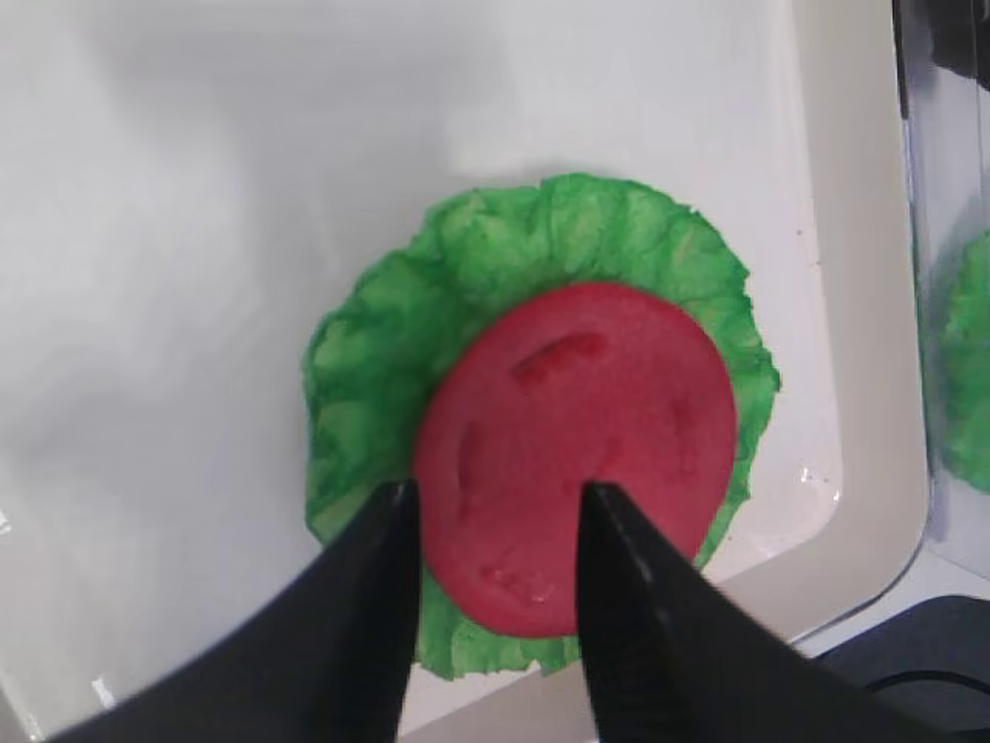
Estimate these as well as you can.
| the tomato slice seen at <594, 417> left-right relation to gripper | Right. |
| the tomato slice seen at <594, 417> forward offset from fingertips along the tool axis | 4.4 centimetres. |
